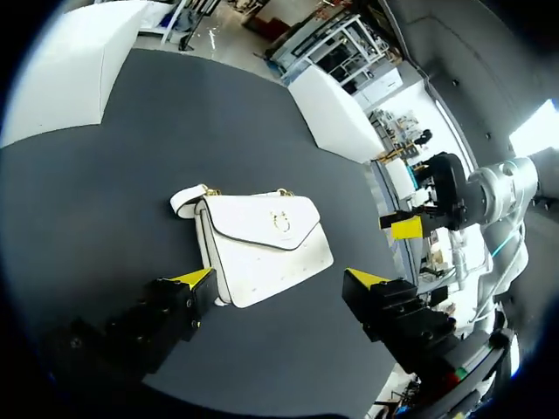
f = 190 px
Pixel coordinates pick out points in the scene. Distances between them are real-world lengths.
Euclidean distance the spot at pixel (269, 157) to the spot at pixel (335, 273) ... 30.0 centimeters
lens-to-spot at pixel (335, 273) distance ... 38.9 centimeters
camera depth of the spot at pixel (398, 94) ... 359.2 centimeters
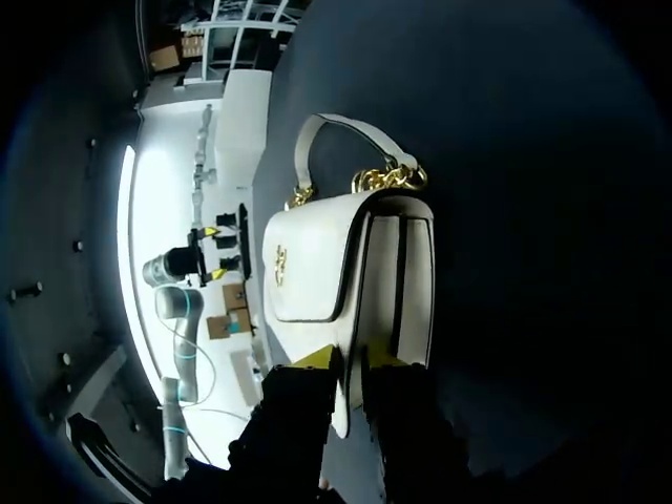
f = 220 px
Euclidean distance the spot at pixel (435, 101) to the spot at pixel (393, 316) ... 12.2 centimeters
lens-to-spot at pixel (393, 316) distance ... 11.5 centimeters
camera depth of the spot at pixel (253, 160) ... 58.0 centimeters
